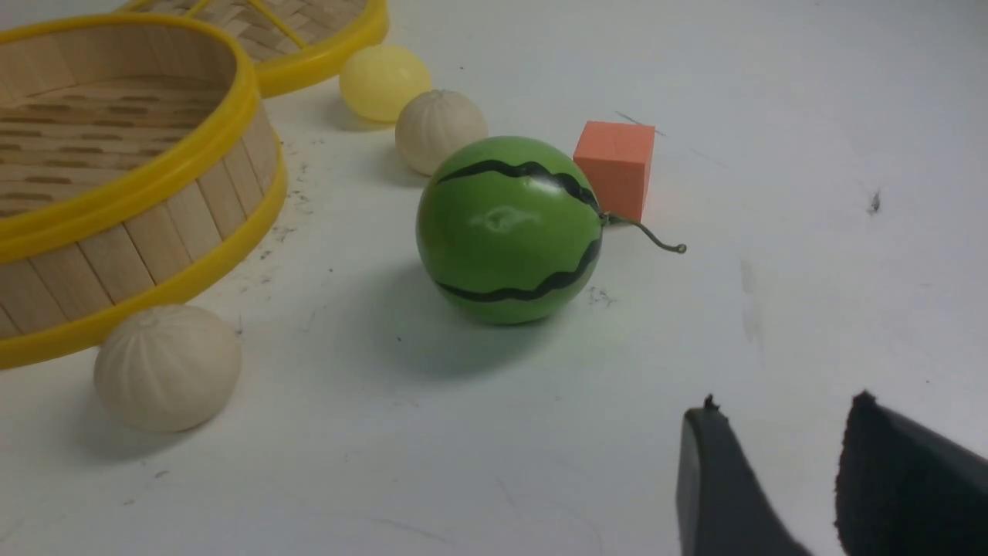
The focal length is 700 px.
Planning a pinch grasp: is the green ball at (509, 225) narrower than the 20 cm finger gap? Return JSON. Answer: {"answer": true}
